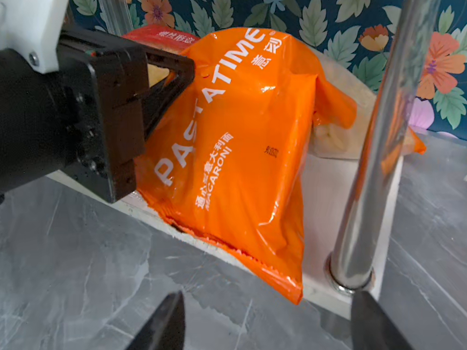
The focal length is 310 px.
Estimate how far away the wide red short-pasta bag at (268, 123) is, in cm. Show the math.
Actual span: about 13.9 cm
Edge pixels: (211, 243), (306, 46)
Span in the image = sqrt((306 - 211)^2 + (243 - 46)^2) = 219 px
Depth = focal length * actual span / span in the image = 310 * 13.9 / 219 = 19.7 cm
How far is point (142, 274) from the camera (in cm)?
26.8
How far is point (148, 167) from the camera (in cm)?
19.8
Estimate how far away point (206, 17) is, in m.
0.55
